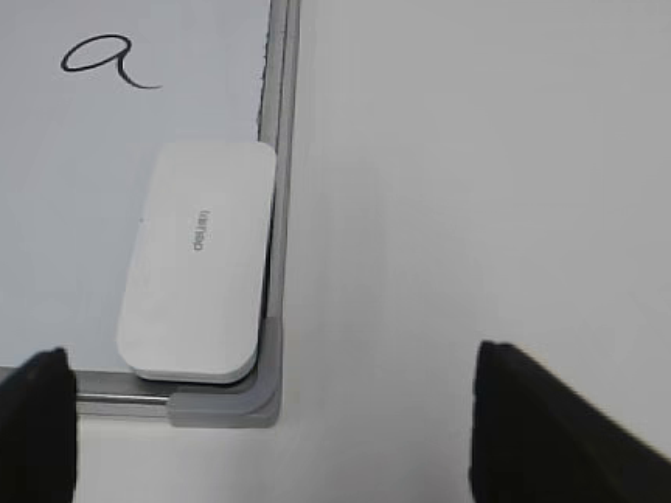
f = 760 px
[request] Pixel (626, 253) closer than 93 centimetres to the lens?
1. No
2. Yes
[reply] 2
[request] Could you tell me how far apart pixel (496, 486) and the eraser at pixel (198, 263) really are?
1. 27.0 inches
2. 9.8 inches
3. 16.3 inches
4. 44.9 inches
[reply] 2
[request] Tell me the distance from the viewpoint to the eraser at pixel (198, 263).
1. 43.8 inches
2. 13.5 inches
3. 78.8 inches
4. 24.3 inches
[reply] 2
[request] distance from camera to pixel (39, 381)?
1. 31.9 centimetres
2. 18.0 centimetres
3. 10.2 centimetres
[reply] 3
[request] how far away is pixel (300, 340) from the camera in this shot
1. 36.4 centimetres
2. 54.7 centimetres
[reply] 1
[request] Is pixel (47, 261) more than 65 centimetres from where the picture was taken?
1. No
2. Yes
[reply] 1
